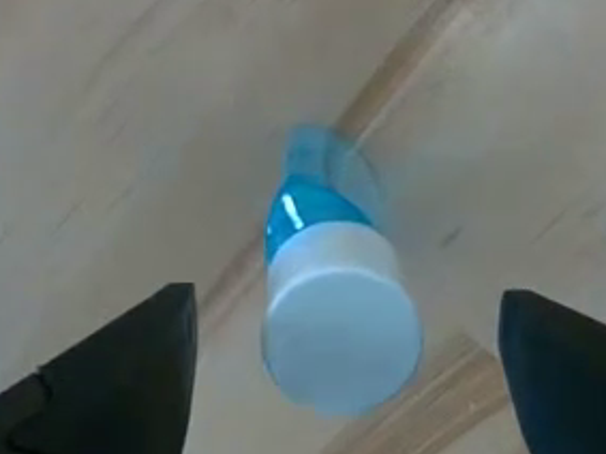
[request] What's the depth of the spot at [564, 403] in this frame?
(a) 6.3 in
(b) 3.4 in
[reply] b
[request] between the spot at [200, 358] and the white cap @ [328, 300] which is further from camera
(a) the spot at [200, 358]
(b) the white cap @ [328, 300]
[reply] a
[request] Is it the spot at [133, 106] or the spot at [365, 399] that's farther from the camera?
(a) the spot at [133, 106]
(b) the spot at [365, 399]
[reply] a
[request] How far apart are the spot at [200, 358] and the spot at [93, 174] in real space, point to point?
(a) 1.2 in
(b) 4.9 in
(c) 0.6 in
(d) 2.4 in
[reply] d
